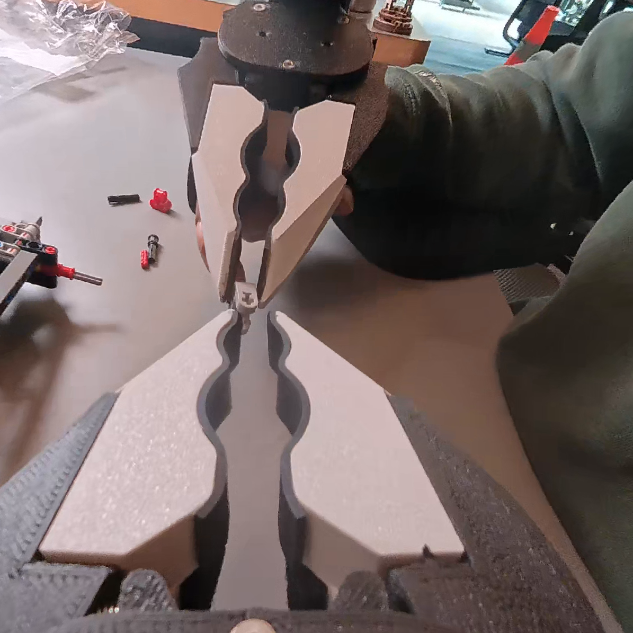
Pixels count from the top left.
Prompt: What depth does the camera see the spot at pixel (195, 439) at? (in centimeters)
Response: About 7.9 cm.

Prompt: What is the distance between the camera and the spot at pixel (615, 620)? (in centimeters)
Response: About 18.5 cm.

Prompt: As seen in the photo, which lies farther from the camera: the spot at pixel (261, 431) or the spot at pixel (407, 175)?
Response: The spot at pixel (407, 175).

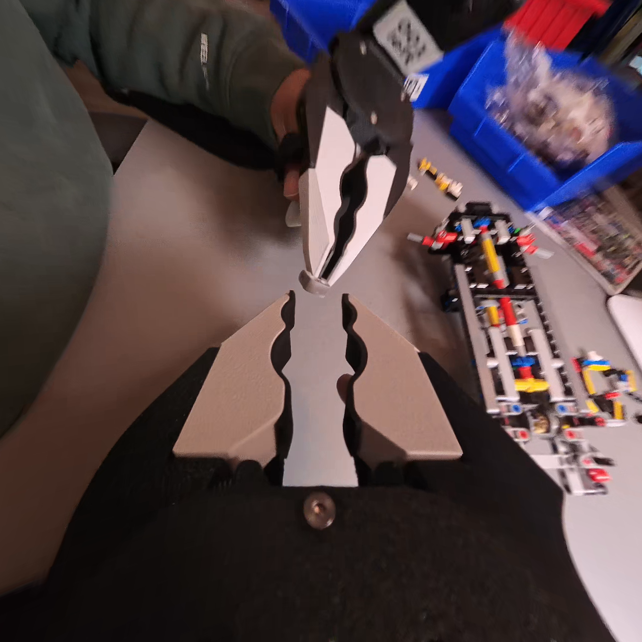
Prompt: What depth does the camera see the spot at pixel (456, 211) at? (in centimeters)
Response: About 24.6 cm.

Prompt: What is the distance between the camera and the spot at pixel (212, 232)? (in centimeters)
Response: About 23.4 cm.

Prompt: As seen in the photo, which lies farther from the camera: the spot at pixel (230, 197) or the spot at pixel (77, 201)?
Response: The spot at pixel (230, 197).

